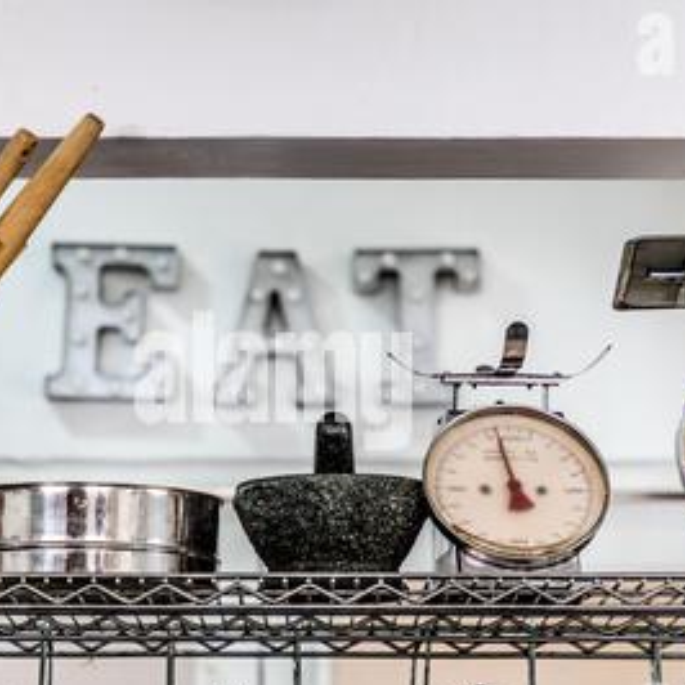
Prompt: 0.1 m wide hole, the kitchen scale at pixel [513, 472] pass or not
Yes or no?
Response: no

